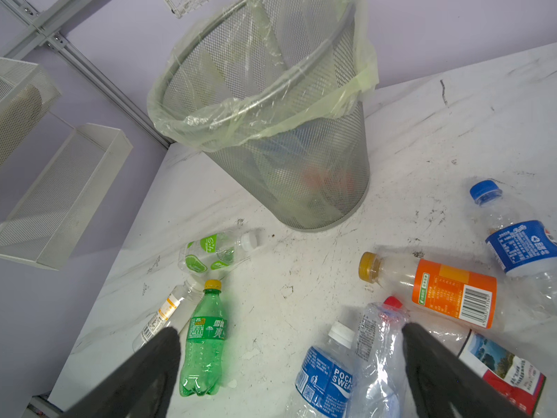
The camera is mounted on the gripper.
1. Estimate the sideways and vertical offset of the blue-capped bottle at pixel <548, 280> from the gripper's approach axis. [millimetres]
right 269 mm, down 88 mm
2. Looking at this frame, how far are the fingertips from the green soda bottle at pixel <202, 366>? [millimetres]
339 mm
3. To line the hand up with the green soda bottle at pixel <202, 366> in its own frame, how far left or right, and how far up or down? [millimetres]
left 126 mm, down 277 mm
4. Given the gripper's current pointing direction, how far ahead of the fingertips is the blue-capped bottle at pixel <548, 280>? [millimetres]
116 mm
